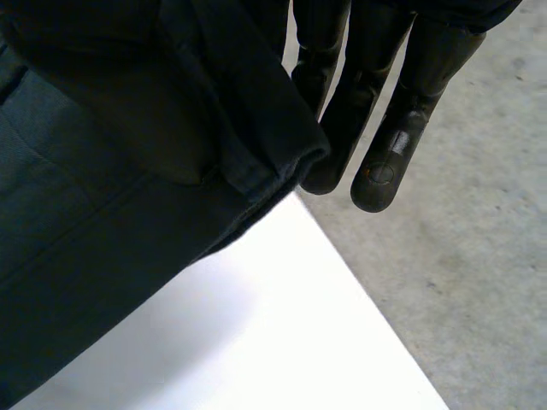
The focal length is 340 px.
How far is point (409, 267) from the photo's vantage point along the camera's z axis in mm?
588

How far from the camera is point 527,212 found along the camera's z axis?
490 millimetres

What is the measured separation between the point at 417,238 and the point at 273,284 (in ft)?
0.92

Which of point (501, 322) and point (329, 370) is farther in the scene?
point (501, 322)

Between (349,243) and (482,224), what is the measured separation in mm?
221

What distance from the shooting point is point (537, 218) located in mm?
485

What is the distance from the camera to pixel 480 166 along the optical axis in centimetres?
51.3

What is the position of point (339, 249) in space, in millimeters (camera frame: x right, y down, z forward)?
(134, 92, 650)

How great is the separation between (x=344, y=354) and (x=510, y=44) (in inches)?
19.61

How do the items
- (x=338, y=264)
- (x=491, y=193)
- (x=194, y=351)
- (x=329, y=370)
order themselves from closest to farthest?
(x=194, y=351)
(x=329, y=370)
(x=491, y=193)
(x=338, y=264)

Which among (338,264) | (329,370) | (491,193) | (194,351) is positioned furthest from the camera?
(338,264)

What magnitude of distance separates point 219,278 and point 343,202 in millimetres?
325

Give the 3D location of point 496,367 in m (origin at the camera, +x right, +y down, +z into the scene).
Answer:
(0.365, 0.268, 0.539)

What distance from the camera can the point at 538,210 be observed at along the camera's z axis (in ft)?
1.59

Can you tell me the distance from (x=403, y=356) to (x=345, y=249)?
0.21 metres

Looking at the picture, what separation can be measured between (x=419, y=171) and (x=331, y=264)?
0.22 metres

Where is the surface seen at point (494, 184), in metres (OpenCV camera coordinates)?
(0.340, -0.026, 0.507)

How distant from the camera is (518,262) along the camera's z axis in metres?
0.50

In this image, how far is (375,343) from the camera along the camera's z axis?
544mm

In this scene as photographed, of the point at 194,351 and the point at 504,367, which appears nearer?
the point at 194,351

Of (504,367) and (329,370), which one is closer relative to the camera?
(329,370)

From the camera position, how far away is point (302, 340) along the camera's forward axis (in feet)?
1.40

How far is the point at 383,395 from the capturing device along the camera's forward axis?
47.4 centimetres
